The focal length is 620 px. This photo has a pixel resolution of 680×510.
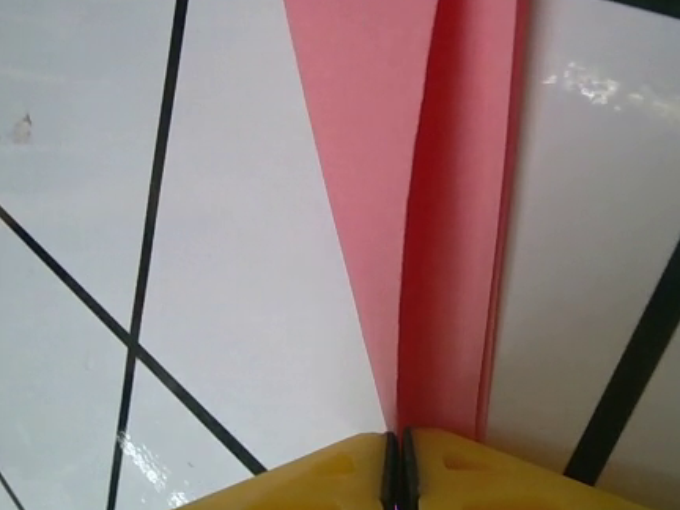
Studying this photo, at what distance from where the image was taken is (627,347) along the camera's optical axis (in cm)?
7.2

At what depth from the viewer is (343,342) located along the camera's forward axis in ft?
0.343

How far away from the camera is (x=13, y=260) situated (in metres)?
0.194

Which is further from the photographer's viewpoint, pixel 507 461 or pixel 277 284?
pixel 277 284

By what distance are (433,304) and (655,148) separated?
36 millimetres

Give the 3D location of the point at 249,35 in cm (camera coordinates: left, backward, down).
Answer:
(1.6, -10.8, -3.8)

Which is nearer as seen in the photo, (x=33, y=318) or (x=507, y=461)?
(x=507, y=461)

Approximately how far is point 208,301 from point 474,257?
65 millimetres

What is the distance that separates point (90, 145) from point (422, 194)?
0.098 metres

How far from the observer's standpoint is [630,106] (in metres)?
0.068

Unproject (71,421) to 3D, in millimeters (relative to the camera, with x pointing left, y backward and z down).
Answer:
(76, -183, 47)

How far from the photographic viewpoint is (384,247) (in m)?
0.093

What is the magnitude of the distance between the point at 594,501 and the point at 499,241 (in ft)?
0.107

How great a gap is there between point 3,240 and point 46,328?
3.3 centimetres

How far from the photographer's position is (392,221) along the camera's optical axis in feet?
0.298

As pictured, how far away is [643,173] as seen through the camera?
68mm

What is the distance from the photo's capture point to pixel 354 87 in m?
0.092

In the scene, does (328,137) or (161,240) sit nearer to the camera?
(328,137)

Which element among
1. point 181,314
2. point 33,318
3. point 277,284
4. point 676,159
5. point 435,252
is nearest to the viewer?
point 676,159

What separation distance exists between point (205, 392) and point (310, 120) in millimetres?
66

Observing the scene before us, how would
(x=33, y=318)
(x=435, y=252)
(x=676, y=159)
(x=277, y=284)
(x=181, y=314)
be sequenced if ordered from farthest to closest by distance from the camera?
(x=33, y=318)
(x=181, y=314)
(x=277, y=284)
(x=435, y=252)
(x=676, y=159)

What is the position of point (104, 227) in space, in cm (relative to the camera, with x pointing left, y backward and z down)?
(5.6, -15.3, -0.7)

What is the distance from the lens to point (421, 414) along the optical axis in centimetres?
9.3
